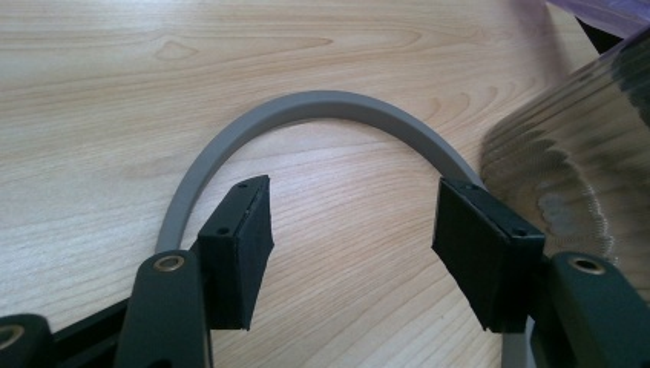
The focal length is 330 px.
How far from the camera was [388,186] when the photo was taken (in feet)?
0.657

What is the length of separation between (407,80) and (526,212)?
0.122 metres

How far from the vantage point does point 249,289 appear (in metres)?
0.079

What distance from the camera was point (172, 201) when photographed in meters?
0.127

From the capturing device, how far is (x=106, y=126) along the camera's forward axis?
5.43 inches

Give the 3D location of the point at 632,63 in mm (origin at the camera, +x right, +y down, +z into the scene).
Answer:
(168, -66, 181)

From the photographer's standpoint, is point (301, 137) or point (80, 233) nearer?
point (80, 233)

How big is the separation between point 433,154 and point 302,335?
0.139 metres

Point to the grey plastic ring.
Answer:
[322,108]

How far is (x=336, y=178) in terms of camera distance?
0.603 ft

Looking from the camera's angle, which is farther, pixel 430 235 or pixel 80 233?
pixel 430 235

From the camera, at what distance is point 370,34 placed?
24.5cm

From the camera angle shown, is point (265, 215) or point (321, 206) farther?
point (321, 206)

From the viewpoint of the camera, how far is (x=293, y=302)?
0.149m

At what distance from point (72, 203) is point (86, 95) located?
47 millimetres

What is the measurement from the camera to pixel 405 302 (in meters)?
0.176

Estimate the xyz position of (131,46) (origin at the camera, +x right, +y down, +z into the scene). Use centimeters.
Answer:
(-9.1, -6.5, 15.5)

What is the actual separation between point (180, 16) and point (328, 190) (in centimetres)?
12.1
